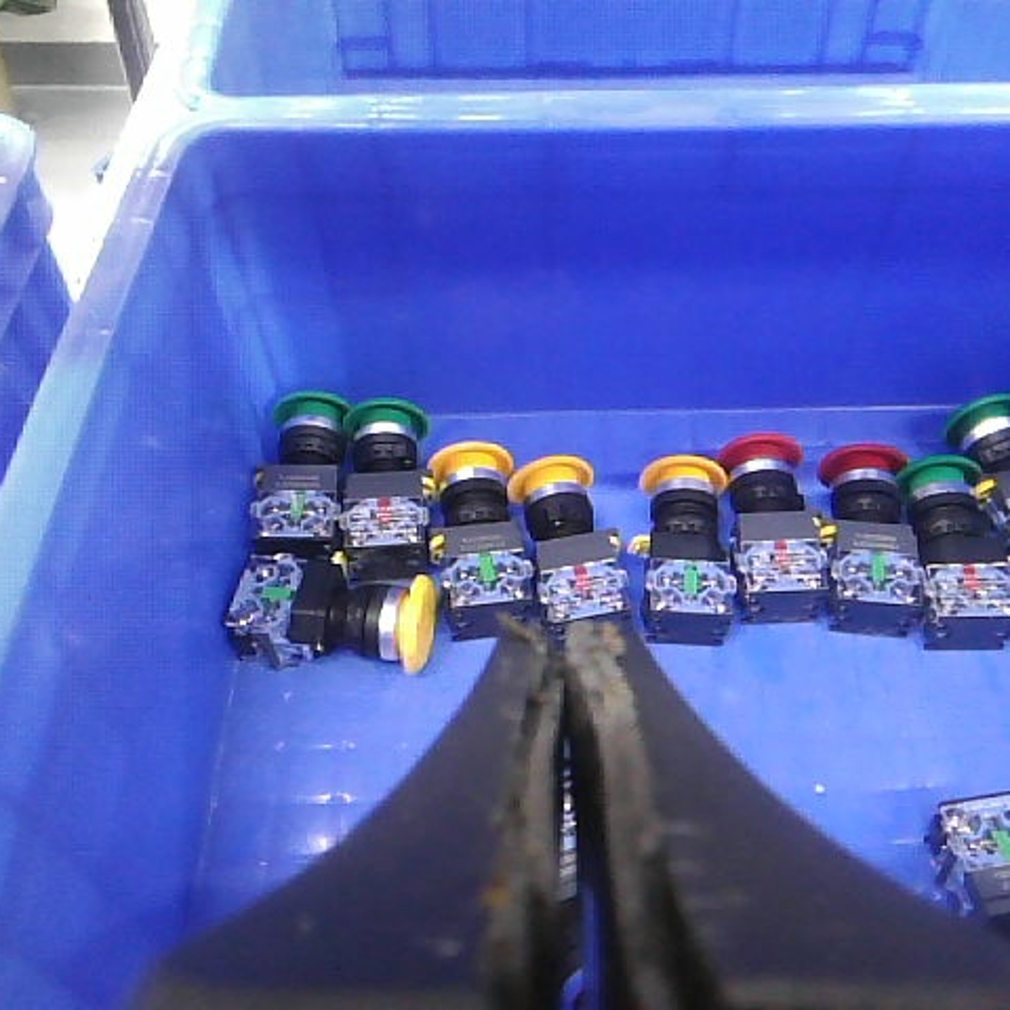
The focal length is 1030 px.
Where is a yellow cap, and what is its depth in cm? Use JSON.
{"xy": [543, 472], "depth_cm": 43.7}
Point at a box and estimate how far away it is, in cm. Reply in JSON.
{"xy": [295, 47], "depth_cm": 53.7}
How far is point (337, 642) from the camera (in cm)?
40.4
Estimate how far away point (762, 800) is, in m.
0.08
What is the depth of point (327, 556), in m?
0.42
